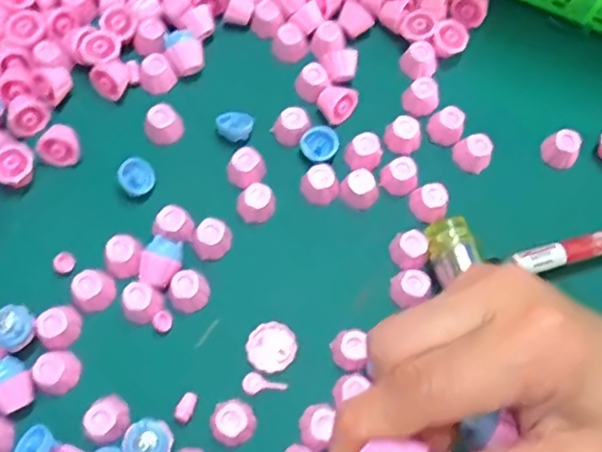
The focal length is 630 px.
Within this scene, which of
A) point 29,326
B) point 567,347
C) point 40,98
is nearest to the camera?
point 567,347

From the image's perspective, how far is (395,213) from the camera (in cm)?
34.2

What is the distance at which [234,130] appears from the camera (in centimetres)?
34.4

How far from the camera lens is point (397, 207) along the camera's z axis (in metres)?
0.34

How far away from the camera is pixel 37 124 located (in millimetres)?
344

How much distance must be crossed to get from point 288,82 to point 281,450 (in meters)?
0.20

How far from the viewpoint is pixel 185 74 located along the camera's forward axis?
360 millimetres

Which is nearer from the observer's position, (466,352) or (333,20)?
(466,352)

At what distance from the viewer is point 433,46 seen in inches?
14.42

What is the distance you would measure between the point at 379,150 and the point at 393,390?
193 mm

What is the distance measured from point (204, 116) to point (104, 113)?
0.06m

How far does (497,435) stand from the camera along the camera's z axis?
0.630 feet

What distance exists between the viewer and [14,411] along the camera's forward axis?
28.4 cm

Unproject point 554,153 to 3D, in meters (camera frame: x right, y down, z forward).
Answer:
(0.139, -0.040, 0.347)

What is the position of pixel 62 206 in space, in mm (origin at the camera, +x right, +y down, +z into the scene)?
(-127, -11, 336)

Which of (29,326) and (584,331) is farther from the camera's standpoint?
(29,326)

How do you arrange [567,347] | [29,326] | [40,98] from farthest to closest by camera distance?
[40,98], [29,326], [567,347]

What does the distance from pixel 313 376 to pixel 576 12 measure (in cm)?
26.4

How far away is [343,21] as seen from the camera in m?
0.37

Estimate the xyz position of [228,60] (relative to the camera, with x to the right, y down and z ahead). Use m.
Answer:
(-0.043, -0.098, 0.371)

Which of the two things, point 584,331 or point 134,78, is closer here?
point 584,331

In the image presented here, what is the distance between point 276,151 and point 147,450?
16.8 cm

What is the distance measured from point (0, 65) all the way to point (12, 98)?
0.02 meters
